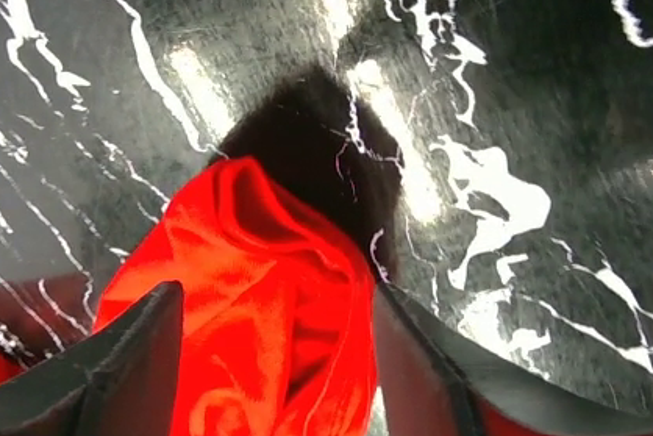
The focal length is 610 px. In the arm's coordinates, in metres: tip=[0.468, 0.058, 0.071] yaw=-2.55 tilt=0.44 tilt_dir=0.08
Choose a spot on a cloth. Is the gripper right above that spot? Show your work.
Cloth: pixel (278, 374)
Where the gripper would land: (350, 168)
Offset right in the image ≈ -0.018 m
Offset up in the image ≈ -0.088 m
Image right, in the arm's axes = (cos(yaw), sin(yaw)) = (cos(-2.55), sin(-2.55)) = (-0.830, -0.558)
Image up, in the arm's axes = (-sin(yaw), cos(yaw)) = (0.558, -0.830)
Move = offset right × image right + offset up × image up = -0.018 × (-0.830, -0.558) + (-0.088) × (0.558, -0.830) = (-0.034, 0.083) m
Goal = tip + move = (0.468, 0.058) + (-0.034, 0.083) = (0.434, 0.141) m
Length of the move = √((-0.034)² + 0.083²) = 0.090 m
Lined up (within 0.02 m)? 0.090 ≥ 0.02, so no
